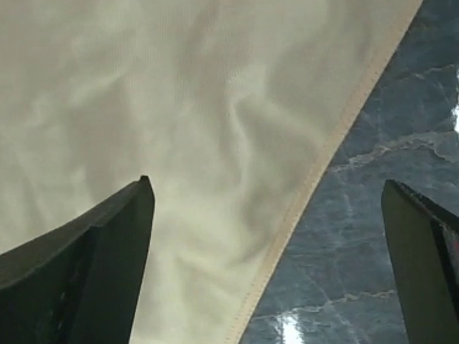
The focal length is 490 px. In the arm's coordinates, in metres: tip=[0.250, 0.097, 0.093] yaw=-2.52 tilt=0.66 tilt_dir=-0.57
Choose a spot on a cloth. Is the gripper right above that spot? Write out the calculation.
Cloth: at (175, 5)
Spot straight below the gripper: (313, 129)
Gap right in the picture ~ -0.063 m
Gap up in the picture ~ 0.055 m
Picture right, in the arm's axes = (cos(yaw), sin(yaw)) = (cos(-2.52), sin(-2.52)) = (-0.813, -0.582)
Picture up, in the arm's axes = (-sin(yaw), cos(yaw)) = (0.582, -0.813)
Move = gap right * picture right + gap up * picture up = -0.063 * (-0.813, -0.582) + 0.055 * (0.582, -0.813) = (0.083, -0.008) m
Target = tip + move = (0.250, 0.097) + (0.083, -0.008) = (0.333, 0.089) m
Length of the move = sqrt(0.083**2 + (-0.008)**2) = 0.083 m
Lined up (within 0.02 m)? 0.083 >= 0.02, so no
